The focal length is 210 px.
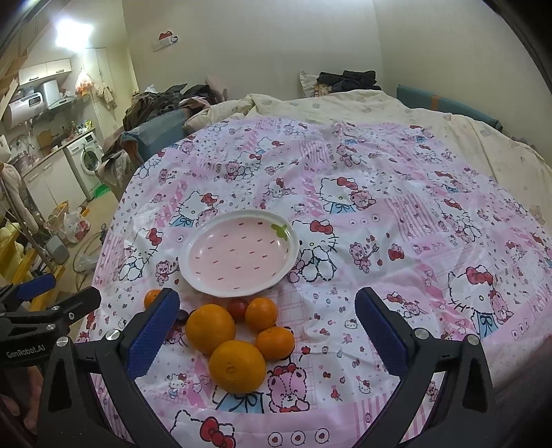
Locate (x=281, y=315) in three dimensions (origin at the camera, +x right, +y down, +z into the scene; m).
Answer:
(0.018, 0.112, 0.262)

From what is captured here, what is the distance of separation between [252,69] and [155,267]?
1.584m

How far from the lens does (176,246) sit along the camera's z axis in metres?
0.375

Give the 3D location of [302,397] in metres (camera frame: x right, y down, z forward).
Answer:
(0.036, 0.175, 0.168)

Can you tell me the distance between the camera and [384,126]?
0.749 meters

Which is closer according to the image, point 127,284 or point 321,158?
point 127,284

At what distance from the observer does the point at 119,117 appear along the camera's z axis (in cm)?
228.8

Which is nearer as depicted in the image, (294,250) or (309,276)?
(309,276)

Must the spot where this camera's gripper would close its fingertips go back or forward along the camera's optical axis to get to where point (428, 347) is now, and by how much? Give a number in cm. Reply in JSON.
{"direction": "back", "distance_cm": 7.8}

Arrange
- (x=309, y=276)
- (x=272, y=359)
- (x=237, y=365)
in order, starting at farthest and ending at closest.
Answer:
(x=309, y=276)
(x=272, y=359)
(x=237, y=365)

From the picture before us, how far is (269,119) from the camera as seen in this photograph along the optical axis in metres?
0.802

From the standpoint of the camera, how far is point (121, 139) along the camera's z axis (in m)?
0.469

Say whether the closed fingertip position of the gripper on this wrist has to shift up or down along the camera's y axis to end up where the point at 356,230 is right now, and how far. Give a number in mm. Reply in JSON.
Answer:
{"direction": "up", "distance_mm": 35}

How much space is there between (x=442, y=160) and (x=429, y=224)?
40.1cm

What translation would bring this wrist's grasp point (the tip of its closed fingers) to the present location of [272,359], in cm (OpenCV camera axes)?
(0.4, 10.8, 7.6)

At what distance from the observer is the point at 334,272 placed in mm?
295

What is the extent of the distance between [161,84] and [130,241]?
1.562 metres

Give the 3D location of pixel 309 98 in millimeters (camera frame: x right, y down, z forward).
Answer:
(279, -870, 1204)

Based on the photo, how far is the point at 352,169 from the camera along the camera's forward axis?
1.625 feet

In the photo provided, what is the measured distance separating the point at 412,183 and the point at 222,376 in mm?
522

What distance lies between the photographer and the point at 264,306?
0.245 meters

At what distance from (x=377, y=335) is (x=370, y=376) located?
0.152 m

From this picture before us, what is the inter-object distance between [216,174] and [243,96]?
1207 mm

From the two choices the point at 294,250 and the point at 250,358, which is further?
the point at 294,250

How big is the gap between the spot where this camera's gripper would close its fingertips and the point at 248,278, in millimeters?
196

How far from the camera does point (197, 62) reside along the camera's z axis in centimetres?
117.9

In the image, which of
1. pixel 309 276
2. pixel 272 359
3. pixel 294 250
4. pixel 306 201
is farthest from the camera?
pixel 306 201
